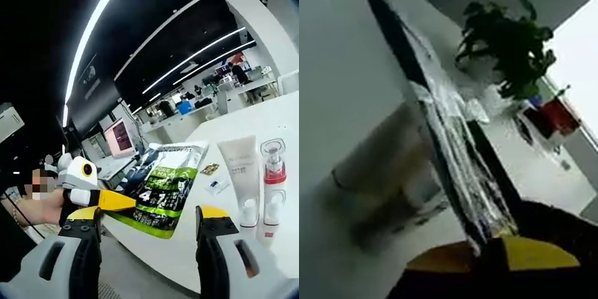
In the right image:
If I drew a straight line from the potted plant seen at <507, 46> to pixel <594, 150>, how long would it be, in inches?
64.9 in.
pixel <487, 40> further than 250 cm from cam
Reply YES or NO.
NO.
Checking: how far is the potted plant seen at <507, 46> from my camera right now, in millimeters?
989 mm.
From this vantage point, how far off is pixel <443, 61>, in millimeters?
993 mm.
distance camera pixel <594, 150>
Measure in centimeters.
230.4 cm.
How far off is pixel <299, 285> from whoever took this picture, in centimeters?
22.9 cm.
